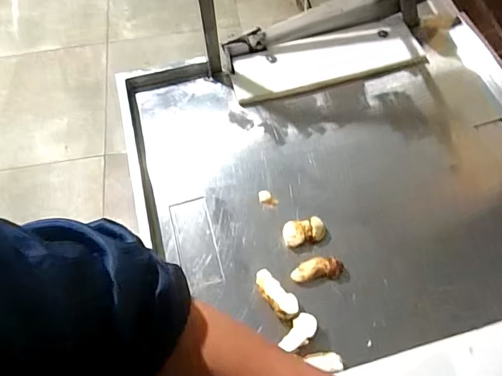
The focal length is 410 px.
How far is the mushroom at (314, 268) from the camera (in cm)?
51.0
